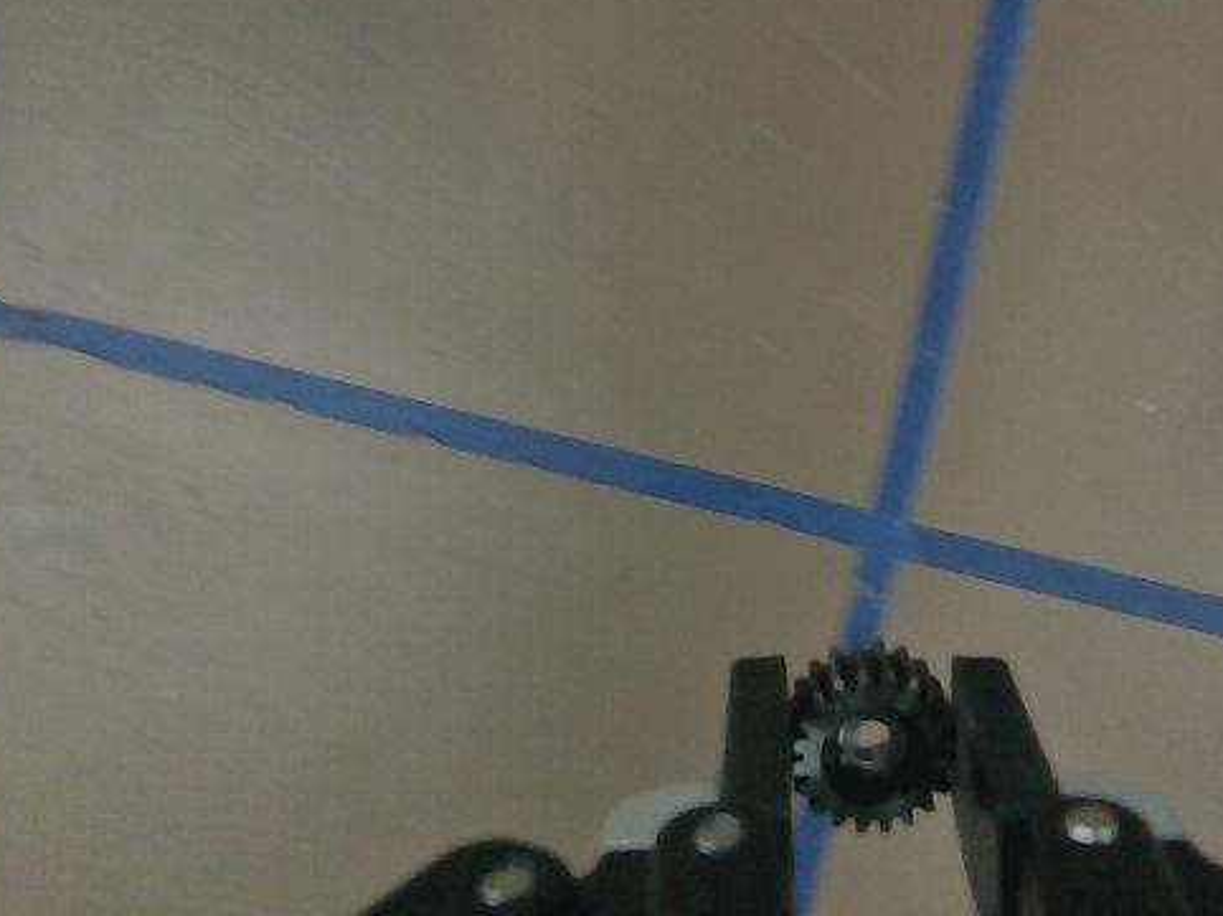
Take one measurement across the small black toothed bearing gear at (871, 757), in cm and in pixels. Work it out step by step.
Actual size ≈ 2.1 cm
Endpoints: (871, 648), (871, 825)
Size in the image = 825 − 648 = 177 px
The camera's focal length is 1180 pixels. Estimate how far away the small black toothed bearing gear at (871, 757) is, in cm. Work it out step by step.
Distance = focal length × actual size ÷ size in the image = 1180 × 2.1 ÷ 177 = 14.0 cm
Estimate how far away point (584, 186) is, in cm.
28.1
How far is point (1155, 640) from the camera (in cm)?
29.6
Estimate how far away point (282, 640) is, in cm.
30.4
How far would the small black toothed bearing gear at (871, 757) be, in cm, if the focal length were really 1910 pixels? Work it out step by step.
Distance = focal length × actual size ÷ size in the image = 1910 × 2.1 ÷ 177 = 22.7 cm
